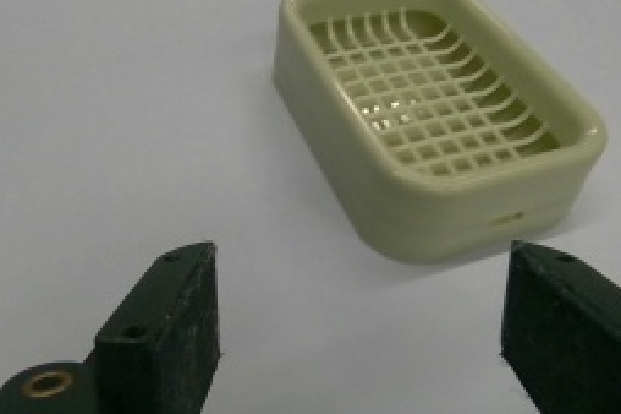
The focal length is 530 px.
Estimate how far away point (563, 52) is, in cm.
26.1
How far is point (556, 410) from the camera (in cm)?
8.4
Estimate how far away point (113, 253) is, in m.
0.172
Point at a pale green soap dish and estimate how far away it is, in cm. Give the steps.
Location: (455, 135)
Opposite edges: (320, 166), (527, 49)
Size in the image = √((527 - 320)² + (166 - 49)²) = 238 px
Real size ≈ 9.1 cm
Depth = focal length · real size / size in the image = 530 · 9.1 / 238 = 20.3 cm
